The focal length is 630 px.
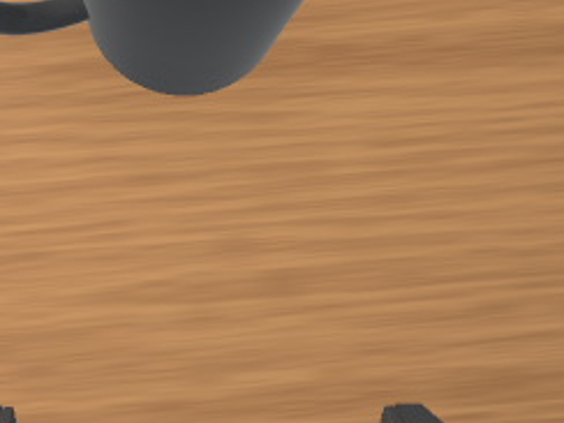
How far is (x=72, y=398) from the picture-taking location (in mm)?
202

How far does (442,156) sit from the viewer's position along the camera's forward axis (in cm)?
23.5

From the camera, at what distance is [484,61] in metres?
0.241

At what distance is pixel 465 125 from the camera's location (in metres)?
0.238
